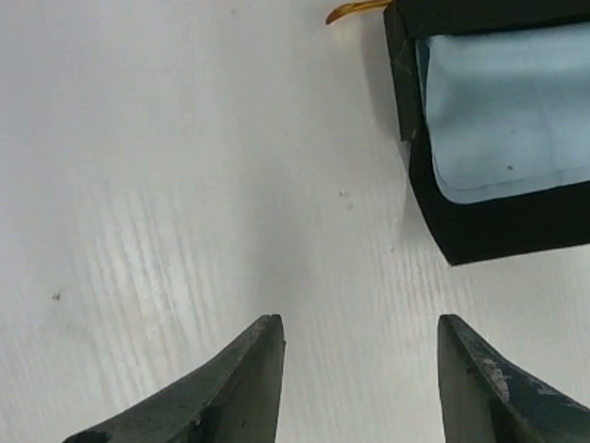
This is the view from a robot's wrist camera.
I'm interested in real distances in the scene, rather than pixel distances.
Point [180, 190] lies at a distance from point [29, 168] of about 2.2 inches.
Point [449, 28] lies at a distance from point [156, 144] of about 4.7 inches.
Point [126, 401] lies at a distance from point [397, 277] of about 4.7 inches.
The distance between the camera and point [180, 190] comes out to 9.1 inches.
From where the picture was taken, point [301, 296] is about 9.2 inches away.
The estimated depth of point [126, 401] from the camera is 9.1 inches.
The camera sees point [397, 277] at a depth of 9.3 inches.
